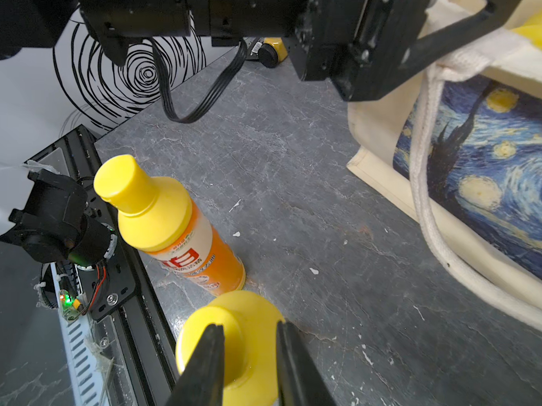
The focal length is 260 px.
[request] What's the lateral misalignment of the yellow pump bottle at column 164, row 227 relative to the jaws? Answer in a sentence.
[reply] Centering the tool tip on the yellow pump bottle at column 164, row 227 calls for a sideways translation of 5.9 cm to the left.
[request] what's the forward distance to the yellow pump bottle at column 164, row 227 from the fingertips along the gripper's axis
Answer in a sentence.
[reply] The remaining forward travel before the fingers are even with the yellow pump bottle at column 164, row 227 is 8.4 cm.
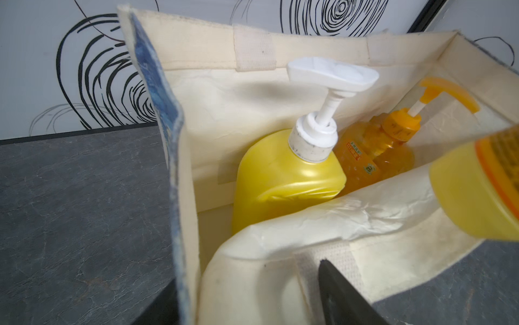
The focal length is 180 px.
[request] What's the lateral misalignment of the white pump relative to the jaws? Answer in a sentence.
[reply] Centering the tool tip on the white pump calls for a sideways translation of 5.0 cm to the right.
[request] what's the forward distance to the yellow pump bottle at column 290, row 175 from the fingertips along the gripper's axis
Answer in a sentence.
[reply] The remaining forward travel before the fingers are even with the yellow pump bottle at column 290, row 175 is 6.8 cm.
